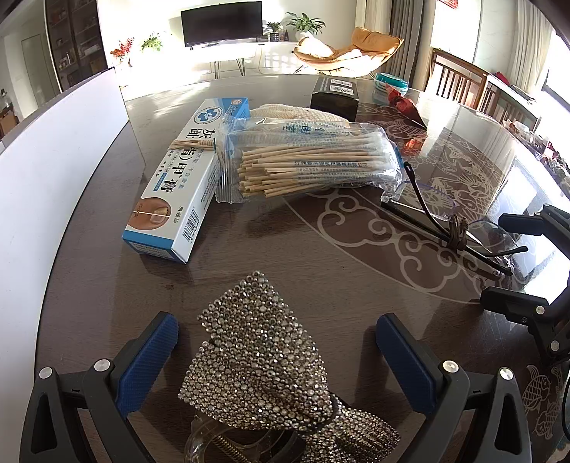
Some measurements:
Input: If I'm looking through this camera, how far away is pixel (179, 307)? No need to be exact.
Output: 0.12 meters
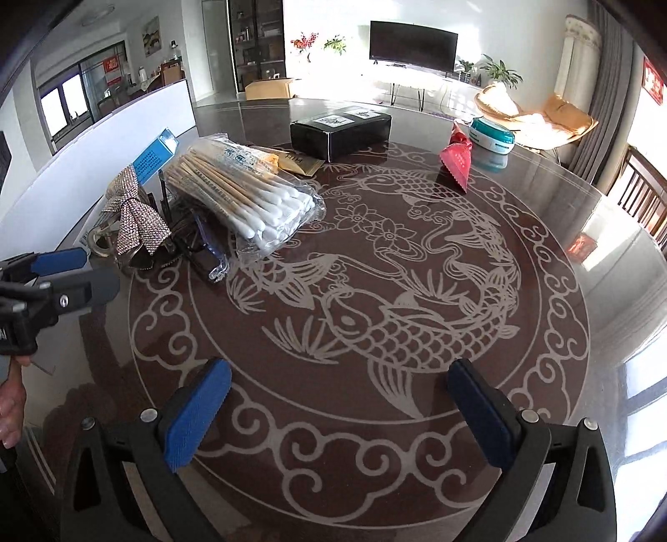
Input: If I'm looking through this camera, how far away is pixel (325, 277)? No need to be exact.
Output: 0.15 meters
